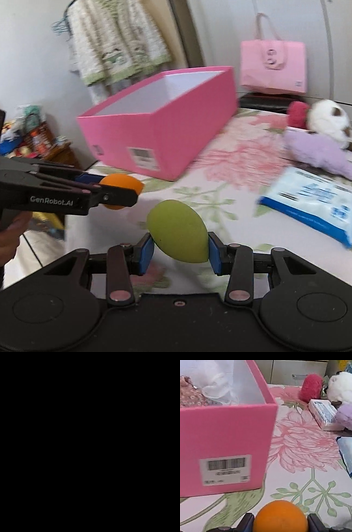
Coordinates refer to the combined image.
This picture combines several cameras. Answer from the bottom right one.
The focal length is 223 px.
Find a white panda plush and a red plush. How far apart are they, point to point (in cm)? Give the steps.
White panda plush: at (346, 389), depth ≈ 38.3 cm
Red plush: at (310, 386), depth ≈ 40.7 cm
Difference across the image ≈ 6.5 cm
Depth difference = 40.7 − 38.3 = 2.4 cm
Total distance = √(difference across the image² + depth difference²) = √(6.5² + 2.4²) = 6.9 cm
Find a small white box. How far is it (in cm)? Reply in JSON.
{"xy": [324, 411], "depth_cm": 37.1}
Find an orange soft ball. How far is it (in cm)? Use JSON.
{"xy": [281, 530], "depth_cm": 13.4}
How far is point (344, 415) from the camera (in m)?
0.324
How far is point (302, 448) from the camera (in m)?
0.323
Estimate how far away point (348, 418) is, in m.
0.323
